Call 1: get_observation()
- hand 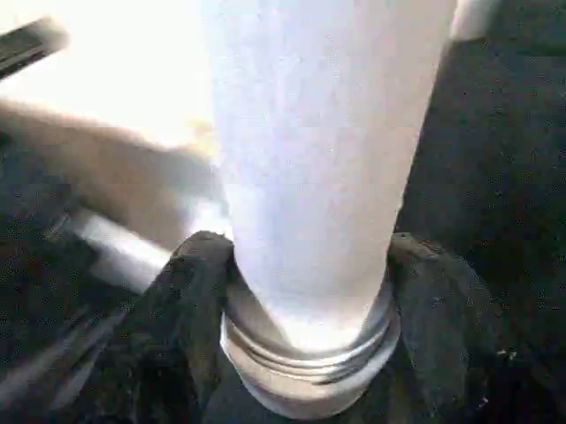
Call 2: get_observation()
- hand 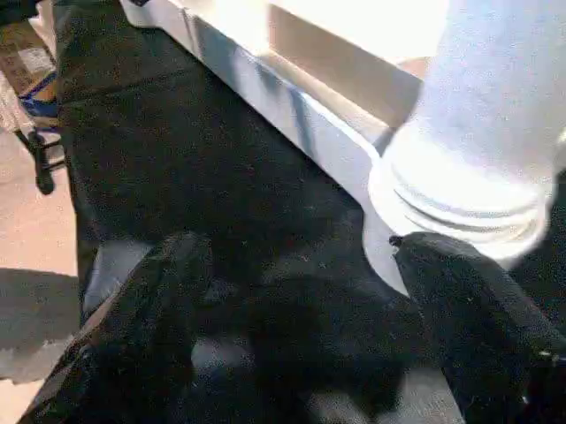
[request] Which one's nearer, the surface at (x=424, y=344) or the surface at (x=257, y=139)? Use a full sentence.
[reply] In this photo, of the surface at (x=424, y=344) and the surface at (x=257, y=139), the one closer to the camera is the surface at (x=424, y=344).
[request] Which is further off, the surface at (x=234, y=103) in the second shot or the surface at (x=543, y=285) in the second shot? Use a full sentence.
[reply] From the camera's viewpoint, the farther of the surface at (x=234, y=103) in the second shot and the surface at (x=543, y=285) in the second shot is the surface at (x=234, y=103) in the second shot.
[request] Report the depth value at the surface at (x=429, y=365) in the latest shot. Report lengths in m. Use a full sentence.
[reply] Looking through the camera, the surface at (x=429, y=365) in the latest shot is about 0.128 metres away.
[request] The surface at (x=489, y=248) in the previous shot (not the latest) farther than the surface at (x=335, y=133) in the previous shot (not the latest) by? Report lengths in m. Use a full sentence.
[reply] From the viewpoint, the surface at (x=489, y=248) in the previous shot (not the latest) is farther than the surface at (x=335, y=133) in the previous shot (not the latest) by approximately 0.120 metres.
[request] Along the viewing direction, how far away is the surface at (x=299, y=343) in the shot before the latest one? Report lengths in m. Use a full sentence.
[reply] The z-distance from the camera to the surface at (x=299, y=343) in the shot before the latest one is 0.086 metres.
